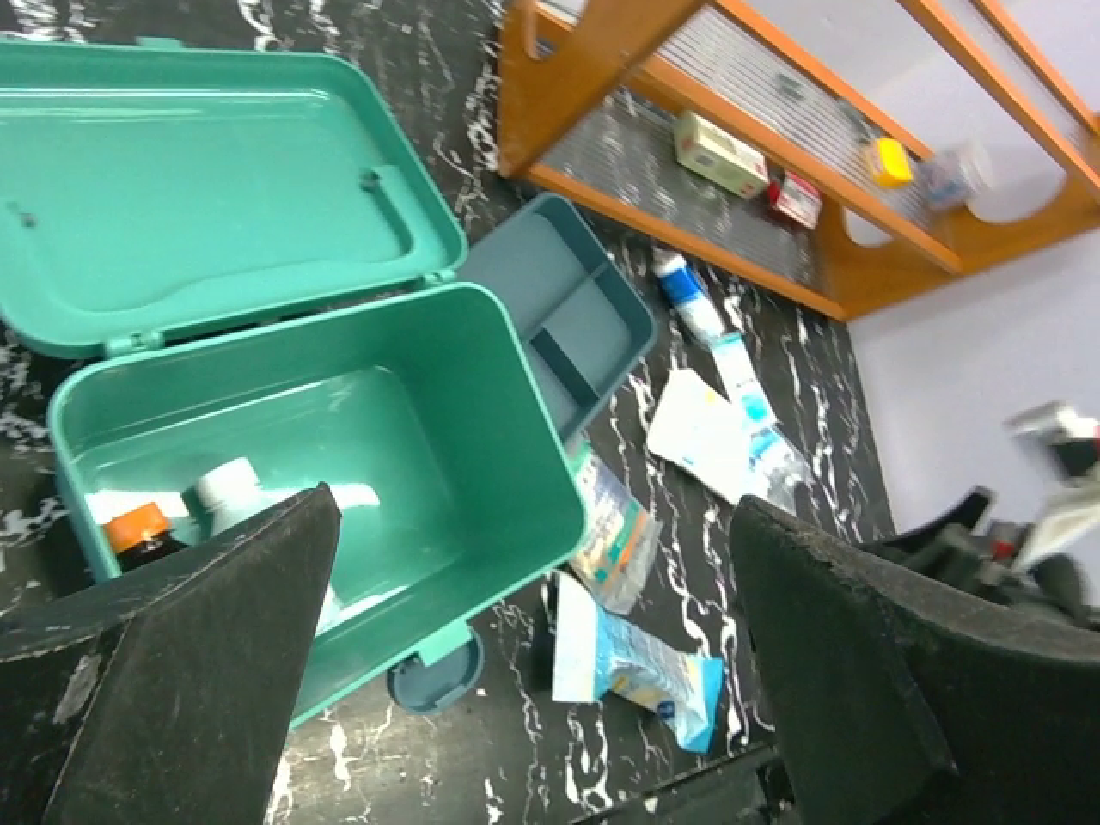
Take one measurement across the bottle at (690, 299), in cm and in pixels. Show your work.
Physical span ≈ 9.9 cm
Opposite edges: (661, 251), (714, 340)
Span in the image = √((714 - 661)² + (340 - 251)²) = 104 px
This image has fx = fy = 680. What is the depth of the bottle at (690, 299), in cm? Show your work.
Distance from the camera = focal length × physical span / span in the image = 680 × 9.9 / 104 = 64.7 cm
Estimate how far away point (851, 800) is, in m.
0.090
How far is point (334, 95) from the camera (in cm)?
39.7
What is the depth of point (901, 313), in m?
0.840
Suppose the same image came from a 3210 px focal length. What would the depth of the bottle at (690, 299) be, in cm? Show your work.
Distance from the camera = focal length × physical span / span in the image = 3210 × 9.9 / 104 = 305.6 cm
